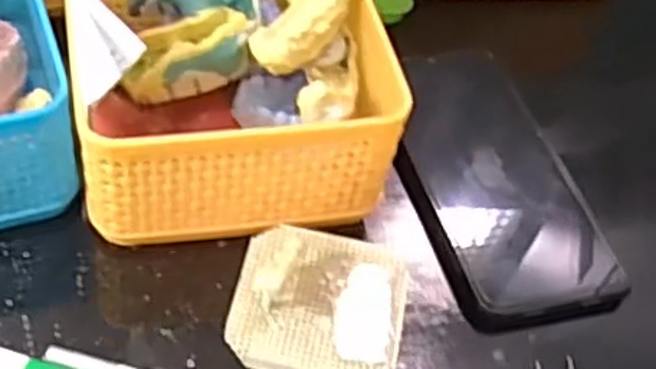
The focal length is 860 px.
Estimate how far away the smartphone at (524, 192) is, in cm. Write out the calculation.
Edges: (425, 57), (557, 321)
True size parallel to the image plane ≈ 14.3 cm
Size in pixels = √((557 − 425)² + (321 − 57)²) = 295 px
Distance = focal length × true size / size in pixels = 860 × 14.3 / 295 = 41.7 cm
